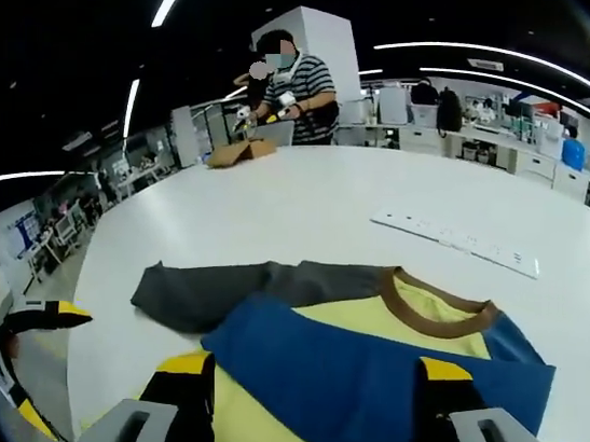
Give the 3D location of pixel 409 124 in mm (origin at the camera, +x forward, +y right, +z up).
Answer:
(1938, 1106, 1004)

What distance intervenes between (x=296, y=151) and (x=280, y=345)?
1017 millimetres

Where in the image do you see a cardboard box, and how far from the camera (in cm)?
(242, 153), 112.7 cm

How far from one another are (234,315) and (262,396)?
0.295 ft

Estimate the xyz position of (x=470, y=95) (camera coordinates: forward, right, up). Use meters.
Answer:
(3.530, 3.918, 3.136)

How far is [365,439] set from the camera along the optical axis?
3.67 inches

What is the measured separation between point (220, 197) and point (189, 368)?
61.0cm

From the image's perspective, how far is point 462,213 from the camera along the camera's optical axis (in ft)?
1.13

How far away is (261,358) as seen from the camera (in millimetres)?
168

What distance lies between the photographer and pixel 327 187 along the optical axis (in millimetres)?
552

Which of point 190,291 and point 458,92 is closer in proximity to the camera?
point 190,291

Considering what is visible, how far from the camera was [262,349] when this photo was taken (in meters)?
0.18

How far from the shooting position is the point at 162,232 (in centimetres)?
51.7

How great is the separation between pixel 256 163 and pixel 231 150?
22.5 cm

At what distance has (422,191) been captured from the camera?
17.78 inches

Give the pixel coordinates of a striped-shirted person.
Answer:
[299,85]

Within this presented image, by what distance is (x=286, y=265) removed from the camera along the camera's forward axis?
11.80 inches

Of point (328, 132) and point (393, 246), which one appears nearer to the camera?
point (393, 246)

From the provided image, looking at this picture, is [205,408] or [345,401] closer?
[205,408]
